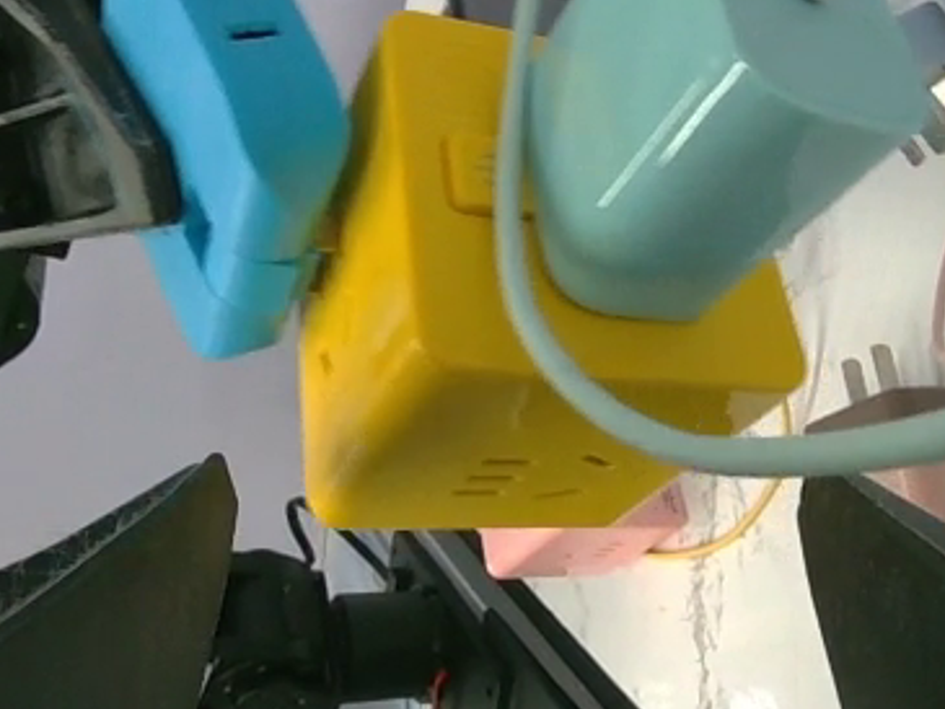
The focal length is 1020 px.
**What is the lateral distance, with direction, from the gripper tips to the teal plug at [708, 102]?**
Right by 0.020 m.

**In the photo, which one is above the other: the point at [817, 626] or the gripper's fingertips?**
The gripper's fingertips.

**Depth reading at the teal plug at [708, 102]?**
0.100 m.

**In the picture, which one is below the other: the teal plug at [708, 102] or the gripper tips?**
The gripper tips.

